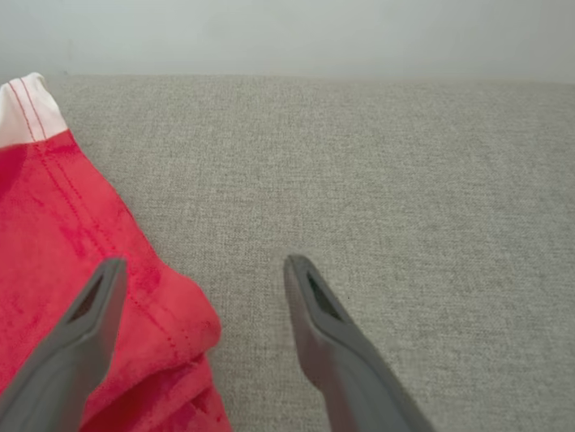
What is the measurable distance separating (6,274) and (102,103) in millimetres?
128

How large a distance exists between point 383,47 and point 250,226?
0.936ft

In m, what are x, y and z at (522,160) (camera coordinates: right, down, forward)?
(0.114, -0.026, 0.218)

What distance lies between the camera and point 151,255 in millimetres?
152

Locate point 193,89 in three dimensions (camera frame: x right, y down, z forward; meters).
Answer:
(-0.057, -0.076, 0.244)

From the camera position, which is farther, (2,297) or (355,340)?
(2,297)

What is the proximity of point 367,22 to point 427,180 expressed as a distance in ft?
0.750

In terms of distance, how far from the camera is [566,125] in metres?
0.245

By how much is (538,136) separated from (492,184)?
0.180 feet

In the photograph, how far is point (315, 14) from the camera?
0.367 m

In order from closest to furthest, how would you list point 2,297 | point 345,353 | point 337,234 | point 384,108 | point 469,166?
1. point 345,353
2. point 2,297
3. point 337,234
4. point 469,166
5. point 384,108

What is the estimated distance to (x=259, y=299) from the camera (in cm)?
15.0

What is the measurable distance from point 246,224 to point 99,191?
0.221ft

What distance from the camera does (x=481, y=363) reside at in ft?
0.470

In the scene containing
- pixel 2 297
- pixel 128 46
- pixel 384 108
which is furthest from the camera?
pixel 128 46

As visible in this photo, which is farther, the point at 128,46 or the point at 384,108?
the point at 128,46

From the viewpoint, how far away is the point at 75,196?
0.540ft

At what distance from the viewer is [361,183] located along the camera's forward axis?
7.71 inches

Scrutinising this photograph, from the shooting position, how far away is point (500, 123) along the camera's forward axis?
23.9 cm

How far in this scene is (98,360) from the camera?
0.079 m

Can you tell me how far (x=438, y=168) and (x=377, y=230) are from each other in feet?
0.175

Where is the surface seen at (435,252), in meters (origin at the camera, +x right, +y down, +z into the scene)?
(0.059, 0.015, 0.172)

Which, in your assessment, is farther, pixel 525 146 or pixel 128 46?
pixel 128 46
